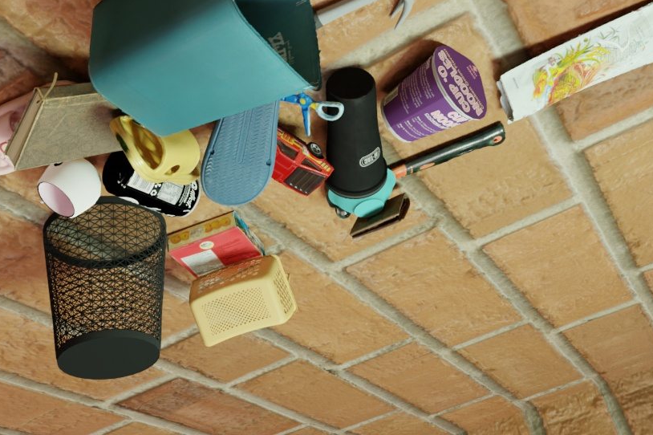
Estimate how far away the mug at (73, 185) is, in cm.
114.6
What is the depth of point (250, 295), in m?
1.341
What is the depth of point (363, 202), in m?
1.257
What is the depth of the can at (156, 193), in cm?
117.1
